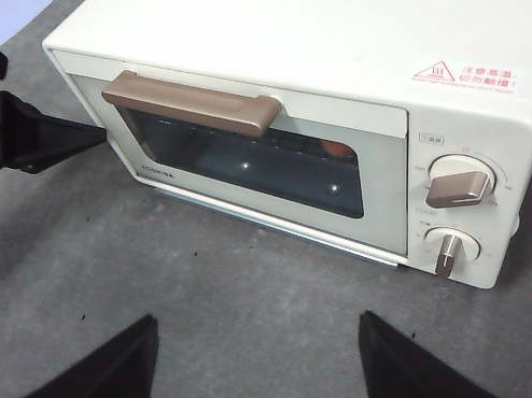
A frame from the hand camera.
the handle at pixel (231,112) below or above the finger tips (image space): Above
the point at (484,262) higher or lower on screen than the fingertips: Higher
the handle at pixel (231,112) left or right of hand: Left
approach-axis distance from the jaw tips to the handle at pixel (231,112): 20.0 centimetres
